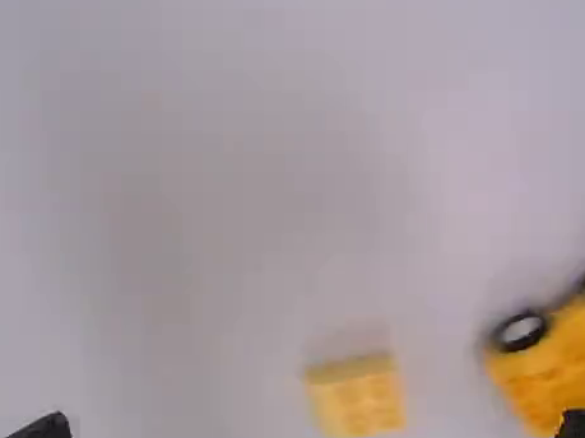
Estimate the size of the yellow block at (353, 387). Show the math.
True size: about 4.0 cm
Edge pixels: (348, 360), (364, 436)
Size in the image = sqrt((364 - 348)^2 + (436 - 360)^2) = 78 px
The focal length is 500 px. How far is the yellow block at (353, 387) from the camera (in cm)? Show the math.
Distance from the camera = focal length * true size / size in the image = 500 * 4.0 / 78 = 25.6 cm
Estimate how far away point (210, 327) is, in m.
0.26
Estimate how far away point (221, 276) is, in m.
0.25
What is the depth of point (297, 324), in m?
0.25
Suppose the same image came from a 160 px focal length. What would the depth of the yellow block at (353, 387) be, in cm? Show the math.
Distance from the camera = focal length * true size / size in the image = 160 * 4.0 / 78 = 8.2 cm
